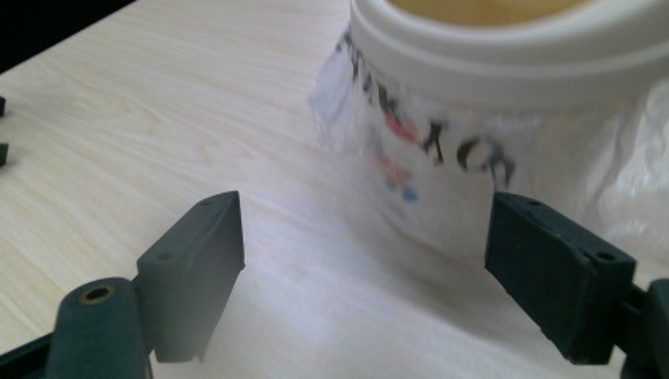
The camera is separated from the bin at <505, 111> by 11.7 cm.
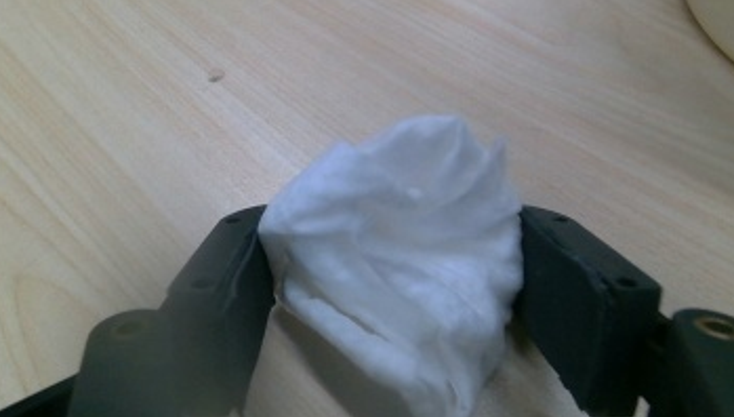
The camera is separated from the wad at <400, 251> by 8.7 cm.
